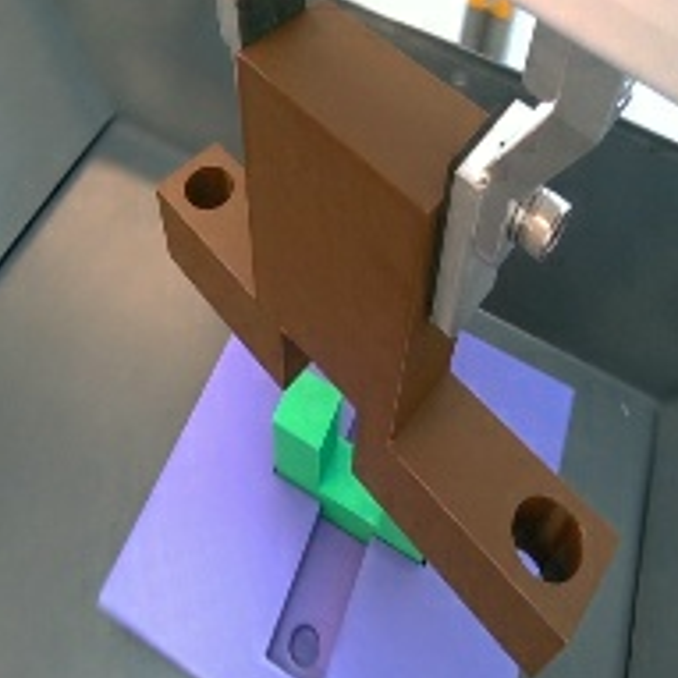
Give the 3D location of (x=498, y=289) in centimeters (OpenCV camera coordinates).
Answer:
(13.4, -3.1, 46.5)

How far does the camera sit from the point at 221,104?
0.484 metres

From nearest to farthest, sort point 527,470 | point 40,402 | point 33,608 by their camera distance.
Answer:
1. point 527,470
2. point 33,608
3. point 40,402

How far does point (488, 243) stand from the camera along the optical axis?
4.41 inches

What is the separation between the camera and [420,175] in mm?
113

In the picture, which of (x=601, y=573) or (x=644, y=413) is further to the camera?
(x=644, y=413)

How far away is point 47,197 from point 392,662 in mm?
421

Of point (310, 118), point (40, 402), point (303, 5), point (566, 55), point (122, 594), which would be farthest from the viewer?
point (40, 402)

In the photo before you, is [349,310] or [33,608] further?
[33,608]

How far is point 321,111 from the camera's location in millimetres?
122

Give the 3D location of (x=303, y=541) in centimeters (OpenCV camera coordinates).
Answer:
(-2.1, 9.2, 33.6)

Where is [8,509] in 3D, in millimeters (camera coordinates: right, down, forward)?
(-234, 91, 387)

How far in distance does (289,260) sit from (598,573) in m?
0.105

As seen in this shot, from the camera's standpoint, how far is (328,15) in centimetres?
14.1

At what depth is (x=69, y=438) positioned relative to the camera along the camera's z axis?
16.12 inches

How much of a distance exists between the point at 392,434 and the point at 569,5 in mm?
106

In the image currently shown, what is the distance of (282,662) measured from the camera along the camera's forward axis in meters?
0.328

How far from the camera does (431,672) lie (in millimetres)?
311

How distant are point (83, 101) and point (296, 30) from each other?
18.31 inches

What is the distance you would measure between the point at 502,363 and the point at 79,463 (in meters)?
0.310

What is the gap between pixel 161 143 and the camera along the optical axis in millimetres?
532

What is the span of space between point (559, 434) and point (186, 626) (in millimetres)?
252

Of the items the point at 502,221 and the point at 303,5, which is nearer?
the point at 502,221
